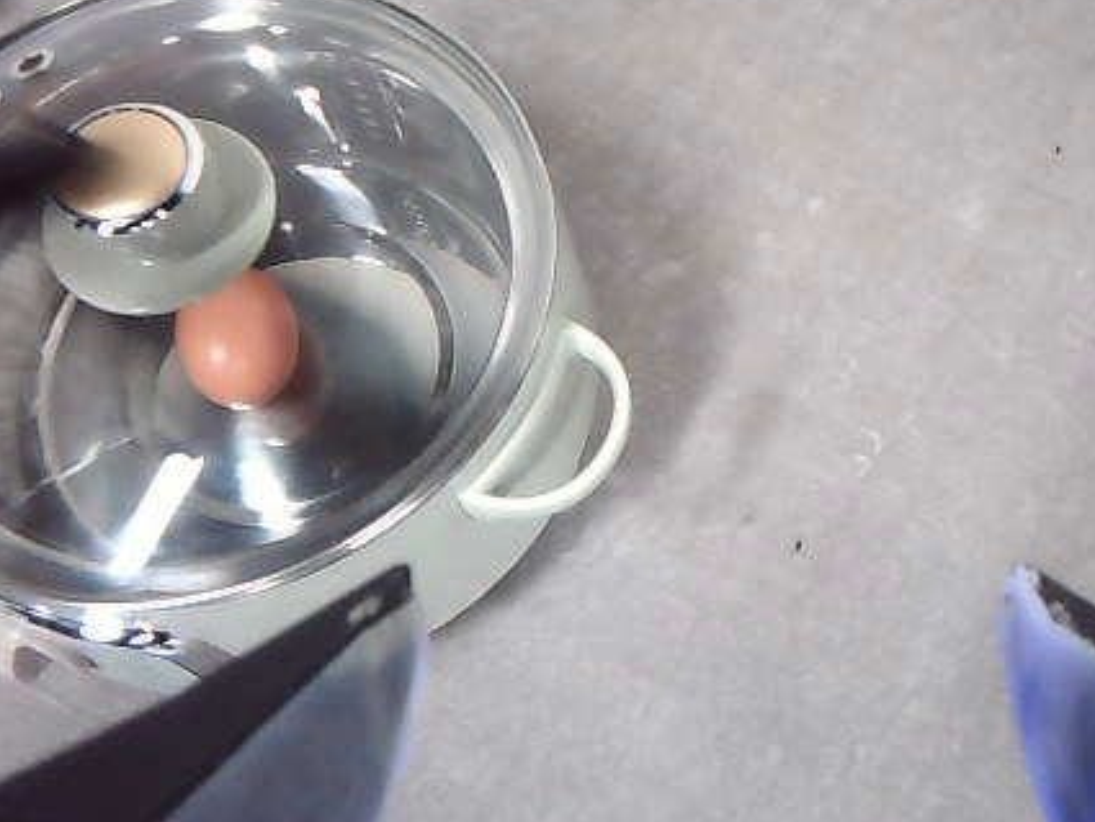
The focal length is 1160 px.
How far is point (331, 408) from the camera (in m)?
0.485
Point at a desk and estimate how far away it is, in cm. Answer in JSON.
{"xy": [1029, 145], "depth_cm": 56.5}
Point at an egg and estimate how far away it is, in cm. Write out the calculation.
Location: (240, 336)
Edges: (190, 377), (296, 314)
Span in pixels = sqrt((296 - 190)**2 + (377 - 314)**2) = 123 px
Physical span ~ 4.3 cm
Distance from the camera = focal length * physical span / span in pixels = 1160 * 4.3 / 123 = 40.6 cm
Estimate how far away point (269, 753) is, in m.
0.086
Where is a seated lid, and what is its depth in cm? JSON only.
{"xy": [387, 271], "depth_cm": 50.9}
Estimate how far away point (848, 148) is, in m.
0.566
